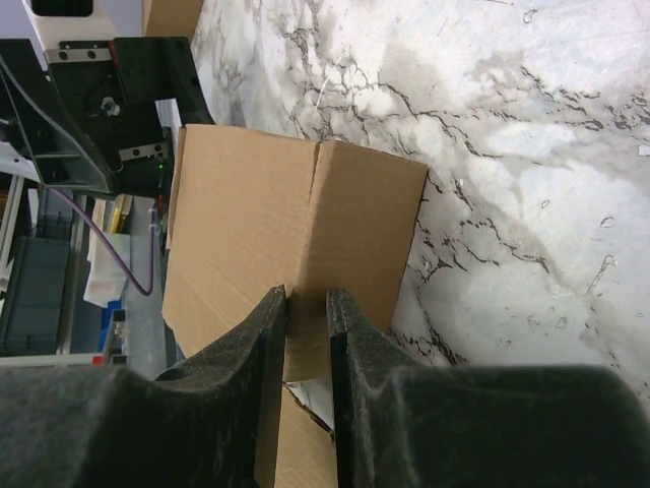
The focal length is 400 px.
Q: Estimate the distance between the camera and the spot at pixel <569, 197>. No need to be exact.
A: 5 in
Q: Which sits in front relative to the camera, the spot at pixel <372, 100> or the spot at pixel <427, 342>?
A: the spot at pixel <427, 342>
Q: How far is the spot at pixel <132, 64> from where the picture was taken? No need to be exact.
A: 13 in
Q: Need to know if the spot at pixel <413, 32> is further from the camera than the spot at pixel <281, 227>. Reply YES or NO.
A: YES
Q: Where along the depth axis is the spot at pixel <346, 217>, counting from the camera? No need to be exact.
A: 6 in
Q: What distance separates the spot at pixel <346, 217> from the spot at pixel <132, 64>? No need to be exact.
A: 11 in
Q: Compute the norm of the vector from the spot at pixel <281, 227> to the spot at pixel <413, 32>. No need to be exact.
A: 4 in
